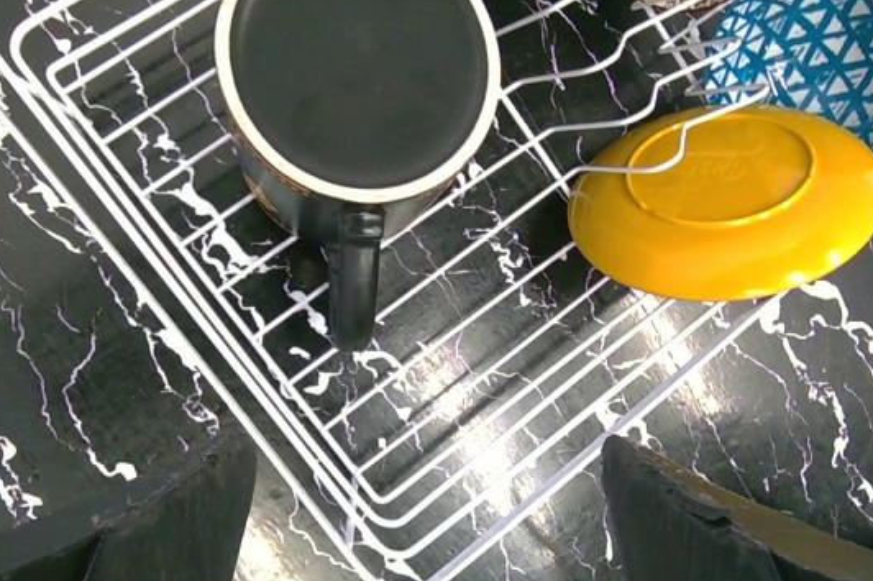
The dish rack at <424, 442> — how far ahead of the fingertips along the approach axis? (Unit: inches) 4.8
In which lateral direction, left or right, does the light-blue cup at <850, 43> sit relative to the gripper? right
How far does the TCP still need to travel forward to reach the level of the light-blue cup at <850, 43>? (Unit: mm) 250
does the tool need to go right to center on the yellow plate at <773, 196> yes
